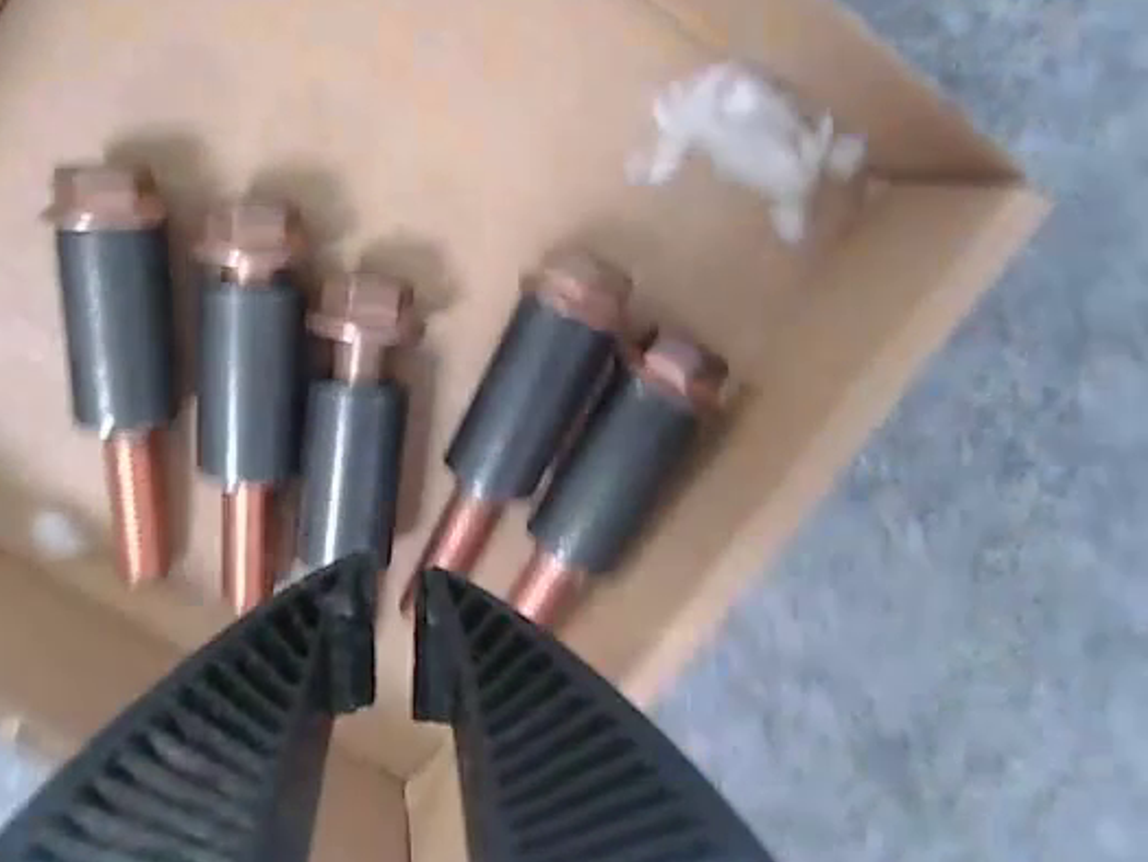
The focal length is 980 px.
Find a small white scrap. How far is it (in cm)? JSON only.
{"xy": [742, 125], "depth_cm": 16.3}
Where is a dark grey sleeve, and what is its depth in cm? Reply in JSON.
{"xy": [110, 333], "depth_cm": 16.5}
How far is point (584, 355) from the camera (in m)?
0.17
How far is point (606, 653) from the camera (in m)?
0.17
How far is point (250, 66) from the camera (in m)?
0.17
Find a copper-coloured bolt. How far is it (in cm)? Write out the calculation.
Pixel: (141, 510)
Opposite edges: (102, 164), (133, 583)
Apparent size = sqrt((133 - 102)^2 + (583 - 164)^2) = 420 px
Real size: about 7.5 cm
Distance = focal length * real size / apparent size = 980 * 7.5 / 420 = 17.5 cm
